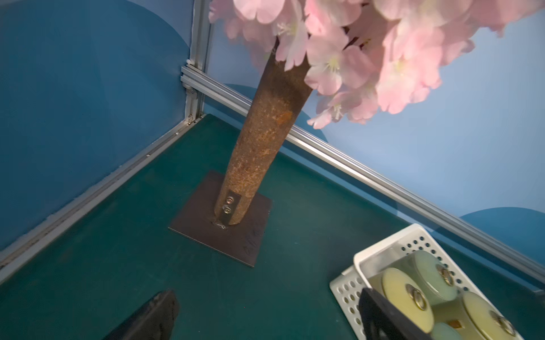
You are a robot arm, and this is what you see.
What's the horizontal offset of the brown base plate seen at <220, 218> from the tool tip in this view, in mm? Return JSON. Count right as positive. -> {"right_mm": -75}
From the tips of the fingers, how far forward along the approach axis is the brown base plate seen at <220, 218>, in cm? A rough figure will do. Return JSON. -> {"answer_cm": 18}
